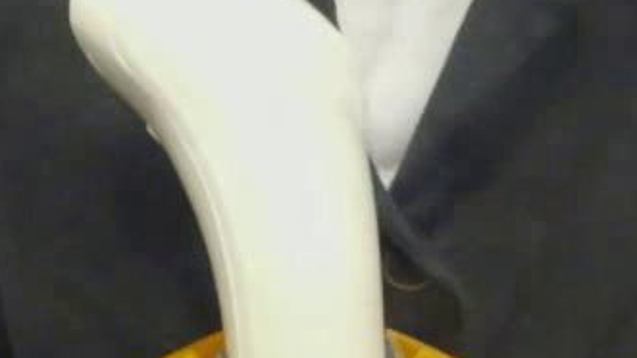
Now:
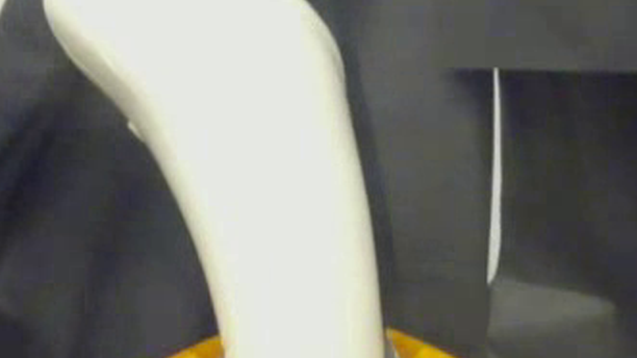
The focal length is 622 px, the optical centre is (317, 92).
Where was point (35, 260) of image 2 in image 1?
[491, 219]
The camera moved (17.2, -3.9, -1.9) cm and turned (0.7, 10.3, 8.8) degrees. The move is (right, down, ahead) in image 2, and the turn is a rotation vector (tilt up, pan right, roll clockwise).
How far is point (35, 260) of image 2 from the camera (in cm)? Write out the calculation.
In image 1: (491, 219)
Lens distortion: too large to triangulate
Estimated depth: about 26.8 cm
